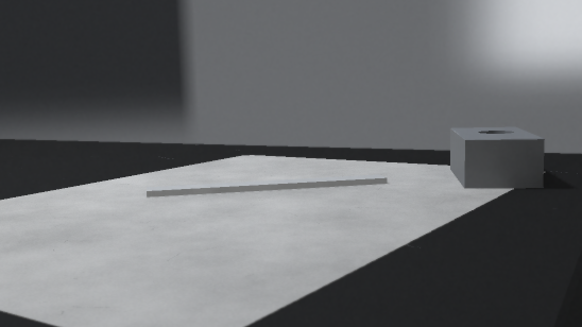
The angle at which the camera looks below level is 7 deg.
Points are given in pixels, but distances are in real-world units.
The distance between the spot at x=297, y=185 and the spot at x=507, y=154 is 12.8cm.
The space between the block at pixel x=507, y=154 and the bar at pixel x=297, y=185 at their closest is 4.6cm.
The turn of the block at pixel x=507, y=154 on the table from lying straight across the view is 83 deg.
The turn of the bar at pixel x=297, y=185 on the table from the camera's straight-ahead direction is 80 deg.
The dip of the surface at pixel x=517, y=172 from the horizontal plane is 90 deg.
